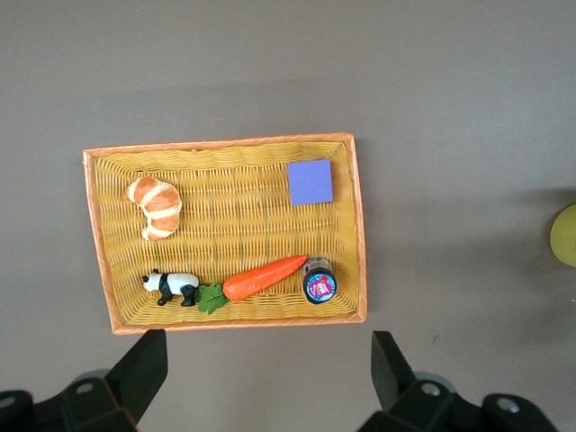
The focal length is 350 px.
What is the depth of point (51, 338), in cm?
60.3
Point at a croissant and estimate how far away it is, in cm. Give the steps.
Pixel: (157, 197)
Opposite edges: (141, 178), (170, 234)
Apparent size = √((170 − 141)² + (234 − 178)²) = 63 px
True size ≈ 9.5 cm
Depth = focal length × true size ÷ apparent size = 350 × 9.5 ÷ 63 = 52.8 cm
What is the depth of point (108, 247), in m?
0.534
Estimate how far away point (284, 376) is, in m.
0.610
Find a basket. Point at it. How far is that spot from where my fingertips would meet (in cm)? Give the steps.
Where the fingertips would meet: at (269, 351), depth ≈ 16.4 cm
Basket: at (240, 222), depth ≈ 57.2 cm
Ahead = object depth − fingertip depth = 57.2 − 16.4 = 40.8 cm
Right of the fingertips ≈ -7.2 cm
Down from the fingertips ≈ -5.8 cm
Straight-line distance = √(ahead² + right² + down²) = √(40.8² + (-7.2)² + (-5.8)²) = 41.8 cm
